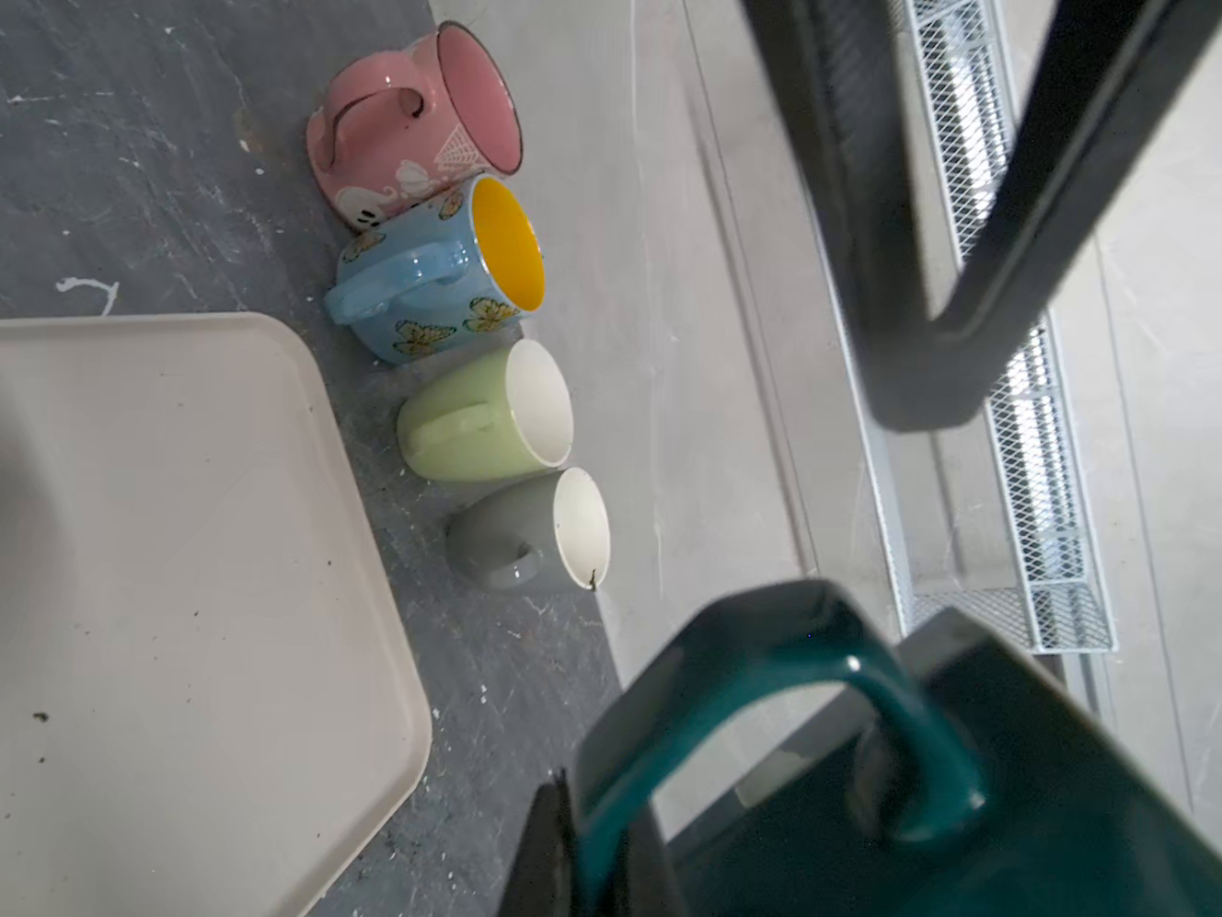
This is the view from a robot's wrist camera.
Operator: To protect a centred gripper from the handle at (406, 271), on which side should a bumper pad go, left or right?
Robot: left
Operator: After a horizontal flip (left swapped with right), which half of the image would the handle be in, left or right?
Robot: right
